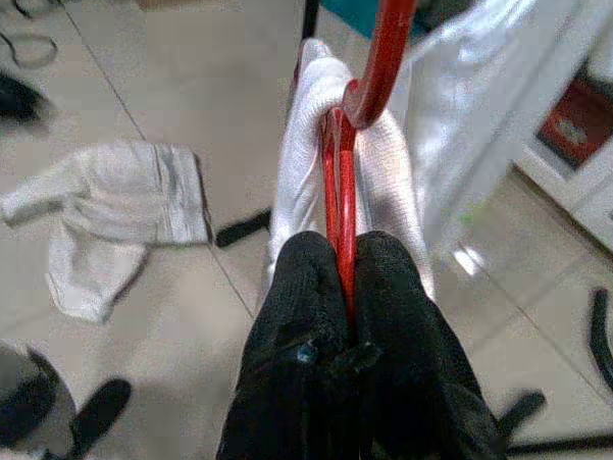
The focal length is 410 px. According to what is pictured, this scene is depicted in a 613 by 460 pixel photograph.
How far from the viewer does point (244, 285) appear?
918 mm

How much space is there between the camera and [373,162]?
120 mm

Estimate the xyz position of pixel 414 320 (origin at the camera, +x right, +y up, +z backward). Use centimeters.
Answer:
(1.7, -1.4, -6.5)

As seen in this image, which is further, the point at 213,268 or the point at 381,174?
the point at 213,268

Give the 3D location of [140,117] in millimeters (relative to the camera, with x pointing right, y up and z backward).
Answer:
(-463, 312, -1144)

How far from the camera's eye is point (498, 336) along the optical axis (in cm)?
92.8

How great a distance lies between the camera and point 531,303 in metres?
0.977

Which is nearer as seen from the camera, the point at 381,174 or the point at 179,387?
the point at 381,174

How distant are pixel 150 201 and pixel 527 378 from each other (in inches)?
36.20

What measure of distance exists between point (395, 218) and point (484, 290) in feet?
3.132

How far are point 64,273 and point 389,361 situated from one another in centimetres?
92.1

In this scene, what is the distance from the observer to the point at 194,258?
93.0 cm

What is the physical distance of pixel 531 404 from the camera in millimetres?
854

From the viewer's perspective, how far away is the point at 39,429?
0.451m

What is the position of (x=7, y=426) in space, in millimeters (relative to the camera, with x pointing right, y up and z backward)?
(-287, -189, -406)

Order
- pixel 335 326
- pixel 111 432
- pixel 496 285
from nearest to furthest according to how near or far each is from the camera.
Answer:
pixel 335 326 < pixel 111 432 < pixel 496 285

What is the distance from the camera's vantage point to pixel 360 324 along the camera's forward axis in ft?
0.223

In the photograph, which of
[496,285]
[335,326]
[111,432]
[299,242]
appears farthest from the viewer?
[496,285]

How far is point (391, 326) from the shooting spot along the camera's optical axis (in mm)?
64

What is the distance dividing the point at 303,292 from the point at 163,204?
942mm

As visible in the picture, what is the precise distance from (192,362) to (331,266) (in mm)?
823

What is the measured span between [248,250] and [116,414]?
40.8cm

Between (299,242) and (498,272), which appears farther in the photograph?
(498,272)
